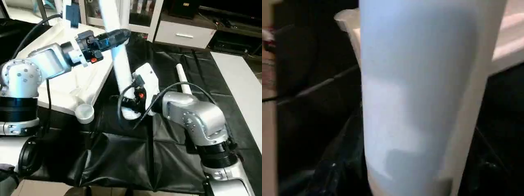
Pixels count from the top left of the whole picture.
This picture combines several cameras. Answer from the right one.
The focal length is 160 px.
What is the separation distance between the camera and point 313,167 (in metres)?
0.199

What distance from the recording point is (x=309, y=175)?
0.193 metres
